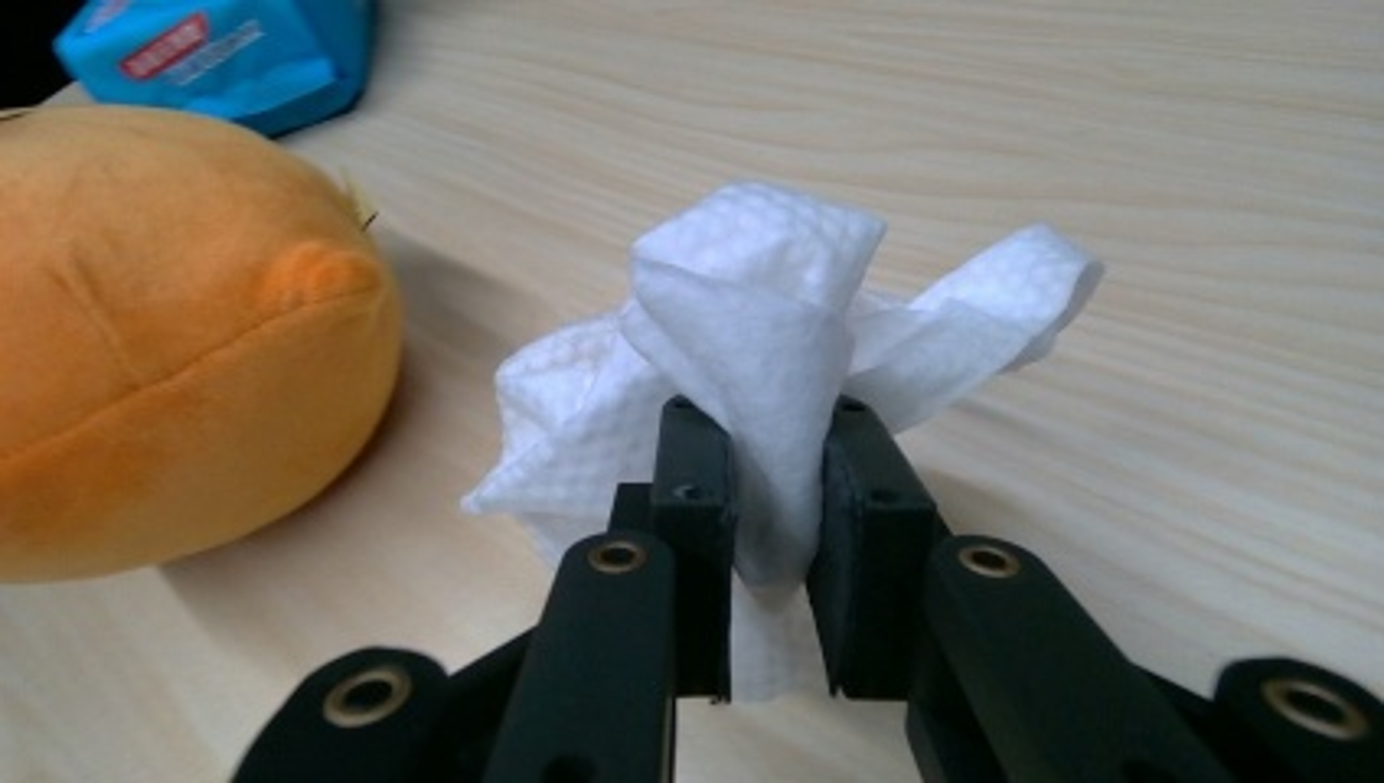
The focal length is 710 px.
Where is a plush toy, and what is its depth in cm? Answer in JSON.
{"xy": [200, 298], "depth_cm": 15.7}
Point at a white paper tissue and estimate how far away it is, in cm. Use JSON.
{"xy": [745, 331], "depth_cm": 8.7}
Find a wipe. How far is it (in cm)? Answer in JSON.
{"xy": [256, 63], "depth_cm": 32.2}
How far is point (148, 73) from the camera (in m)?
0.32
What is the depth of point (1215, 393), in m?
0.16
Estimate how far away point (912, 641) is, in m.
0.07
